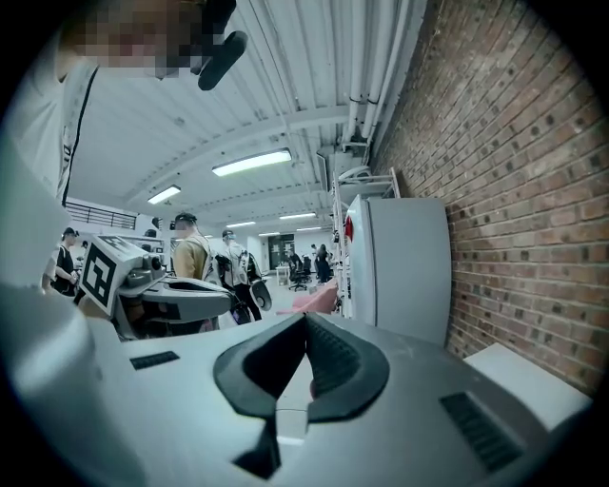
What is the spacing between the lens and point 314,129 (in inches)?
67.11

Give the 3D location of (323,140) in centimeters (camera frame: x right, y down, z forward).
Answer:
(25.5, -153.2, 191.4)

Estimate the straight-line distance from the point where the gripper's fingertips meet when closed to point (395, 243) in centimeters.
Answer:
73.0

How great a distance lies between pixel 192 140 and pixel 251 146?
0.891m

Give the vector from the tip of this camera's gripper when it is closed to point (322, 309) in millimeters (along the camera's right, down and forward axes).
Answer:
(181, 698, 1379)

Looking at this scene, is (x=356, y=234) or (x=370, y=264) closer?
(x=370, y=264)

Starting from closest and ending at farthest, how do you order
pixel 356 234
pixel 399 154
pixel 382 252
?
pixel 382 252 < pixel 356 234 < pixel 399 154

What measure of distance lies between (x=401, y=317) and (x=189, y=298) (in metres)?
0.884

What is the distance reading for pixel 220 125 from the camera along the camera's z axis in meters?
1.387

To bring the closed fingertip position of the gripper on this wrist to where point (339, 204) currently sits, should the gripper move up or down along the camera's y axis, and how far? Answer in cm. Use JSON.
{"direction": "up", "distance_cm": 39.5}

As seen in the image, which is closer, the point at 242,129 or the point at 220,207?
the point at 242,129

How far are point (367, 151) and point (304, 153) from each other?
1051mm

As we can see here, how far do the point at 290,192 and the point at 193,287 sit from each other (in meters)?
3.351

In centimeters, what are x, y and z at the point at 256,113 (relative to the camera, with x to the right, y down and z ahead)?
(-59.9, -153.8, 134.4)

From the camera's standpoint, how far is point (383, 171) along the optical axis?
5.232 feet

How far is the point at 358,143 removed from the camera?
1497 mm

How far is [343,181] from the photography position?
131.9cm

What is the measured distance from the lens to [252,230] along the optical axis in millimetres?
4021

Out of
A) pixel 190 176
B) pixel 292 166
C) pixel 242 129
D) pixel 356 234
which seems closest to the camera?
pixel 356 234

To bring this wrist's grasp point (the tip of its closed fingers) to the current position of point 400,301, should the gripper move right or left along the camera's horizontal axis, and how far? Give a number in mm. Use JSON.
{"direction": "right", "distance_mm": 499}

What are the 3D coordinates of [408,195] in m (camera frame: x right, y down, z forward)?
(0.935, -0.418, 1.120)

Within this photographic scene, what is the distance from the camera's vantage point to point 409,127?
85.2 centimetres

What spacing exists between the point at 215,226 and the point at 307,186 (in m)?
2.986

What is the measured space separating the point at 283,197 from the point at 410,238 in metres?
3.064

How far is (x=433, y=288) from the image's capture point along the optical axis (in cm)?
62.0

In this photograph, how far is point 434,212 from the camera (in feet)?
2.116

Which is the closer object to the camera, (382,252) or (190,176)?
(382,252)
